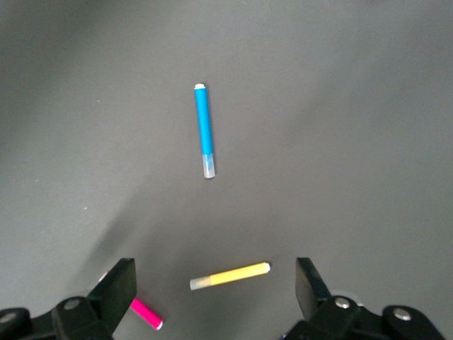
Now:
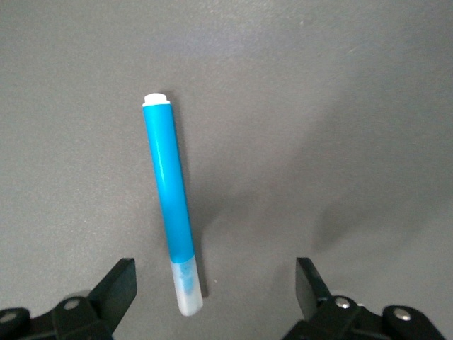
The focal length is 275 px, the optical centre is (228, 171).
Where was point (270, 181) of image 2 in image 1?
[244, 122]
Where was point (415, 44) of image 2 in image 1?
[303, 67]
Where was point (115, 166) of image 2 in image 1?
[179, 113]
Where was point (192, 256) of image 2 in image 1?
[211, 153]
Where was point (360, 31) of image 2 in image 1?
[281, 61]
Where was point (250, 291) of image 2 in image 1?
[234, 171]
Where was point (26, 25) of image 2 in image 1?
[147, 54]
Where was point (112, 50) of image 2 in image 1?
[181, 65]
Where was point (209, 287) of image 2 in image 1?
[217, 169]
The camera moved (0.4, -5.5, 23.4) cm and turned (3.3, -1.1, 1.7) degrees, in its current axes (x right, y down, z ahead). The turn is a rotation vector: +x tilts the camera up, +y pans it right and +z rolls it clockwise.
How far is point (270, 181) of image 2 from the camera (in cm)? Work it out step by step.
In image 1: (244, 122)
Lens distortion: small
Without the rotation = (244, 122) rotated by (-3.3, 1.1, -1.7) degrees = (248, 138)
Shift in y = 138 - 181 = -43 px
Pixels from centre = 138 - 171 = -33 px
Depth = (focal length * move down - pixels from centre * move ahead) / shift = (275 * (-5.5) - (-33) * 23.4) / (-43) = (-1512.5 - (-772.2)) / (-43) = -740.3 / (-43) = 17.2 cm
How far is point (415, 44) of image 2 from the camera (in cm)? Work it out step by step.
In image 1: (303, 67)
Lens distortion: small
Without the rotation = (303, 67) rotated by (-3.3, 1.1, -1.7) degrees = (304, 82)
Shift in x = 304 - 415 = -111 px
Pixels from centre = 304 - 228 = 76 px
Depth = (focal length * move right - pixels from centre * move ahead) / shift = (275 * 0.4 - 76 * 23.4) / (-111) = (110 - 1778.4) / (-111) = -1668.4 / (-111) = 15.0 cm
